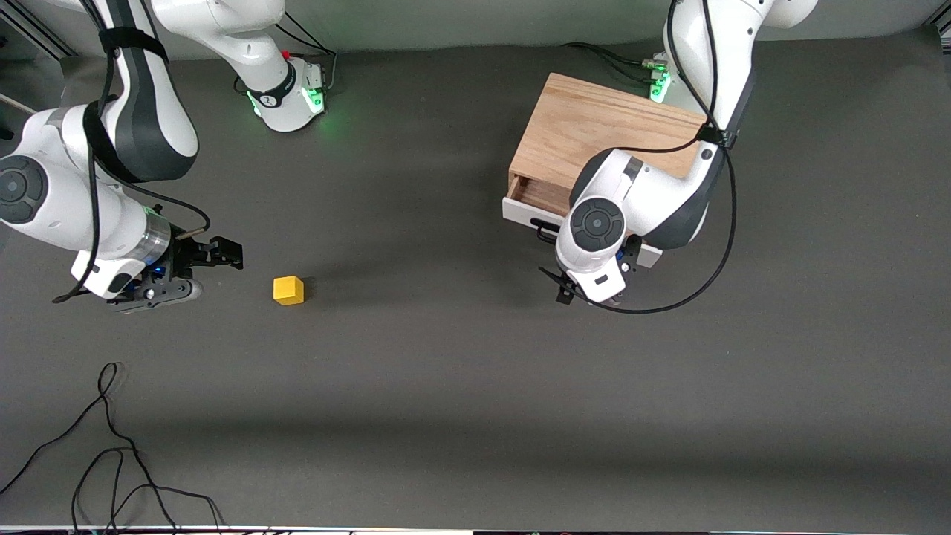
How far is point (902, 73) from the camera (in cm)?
125.2
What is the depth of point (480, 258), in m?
1.123
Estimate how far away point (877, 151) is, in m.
1.171
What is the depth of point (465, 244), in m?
1.133
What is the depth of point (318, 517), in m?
0.946
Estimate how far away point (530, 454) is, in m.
0.970
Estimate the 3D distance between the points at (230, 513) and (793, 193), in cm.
141.1
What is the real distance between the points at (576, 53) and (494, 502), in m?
1.126
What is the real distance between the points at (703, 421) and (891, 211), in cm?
67.9
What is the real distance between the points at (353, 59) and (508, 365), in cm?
93.2
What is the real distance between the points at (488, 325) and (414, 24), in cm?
81.7
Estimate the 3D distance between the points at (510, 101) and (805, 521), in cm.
110.6
